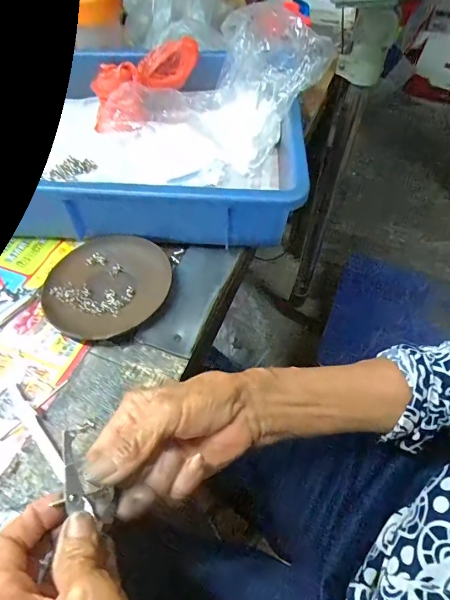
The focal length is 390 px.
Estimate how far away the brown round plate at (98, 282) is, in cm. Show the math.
Edge pixels: (42, 288), (170, 288)
Physical span ~ 11.8 cm
Apparent span = 170 - 42 = 128 px
Distance from the camera = focal length * physical span / apparent span = 390 * 11.8 / 128 = 36.0 cm
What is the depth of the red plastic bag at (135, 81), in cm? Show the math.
Edge pixels: (92, 90), (199, 52)
Physical span ~ 14.1 cm
Apparent span = sqrt((199 - 92)**2 + (90 - 52)**2) = 114 px
Distance from the camera = focal length * physical span / apparent span = 390 * 14.1 / 114 = 48.2 cm
